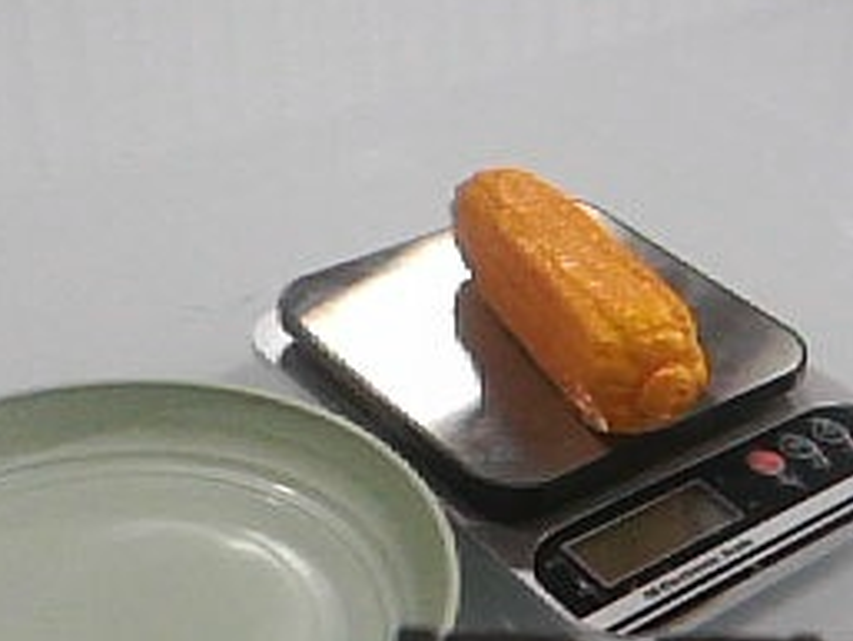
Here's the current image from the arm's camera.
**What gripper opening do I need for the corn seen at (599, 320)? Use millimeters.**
Roughly 45 millimeters

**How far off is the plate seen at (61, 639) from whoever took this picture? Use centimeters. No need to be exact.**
Roughly 45 centimeters

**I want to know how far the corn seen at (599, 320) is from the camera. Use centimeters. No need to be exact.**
Roughly 48 centimeters

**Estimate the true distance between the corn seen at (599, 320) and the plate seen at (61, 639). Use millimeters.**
Roughly 175 millimeters

